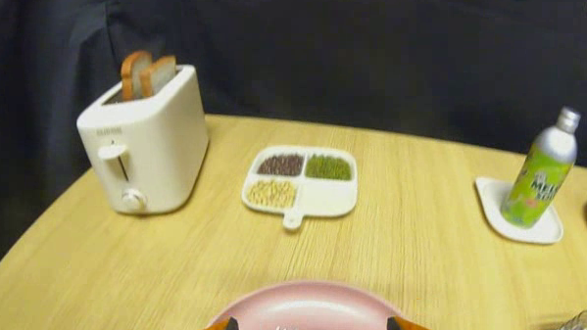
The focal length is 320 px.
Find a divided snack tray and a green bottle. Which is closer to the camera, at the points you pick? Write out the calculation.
Divided snack tray: pixel (326, 198), depth ≈ 44.0 cm
Green bottle: pixel (553, 154), depth ≈ 31.1 cm
Comparison: 31.1 < 44.0
Closer to the camera: green bottle
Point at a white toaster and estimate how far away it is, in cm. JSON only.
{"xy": [143, 134], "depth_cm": 32.0}
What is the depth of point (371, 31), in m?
0.555
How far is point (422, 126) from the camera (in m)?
0.679
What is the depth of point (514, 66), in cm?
50.7
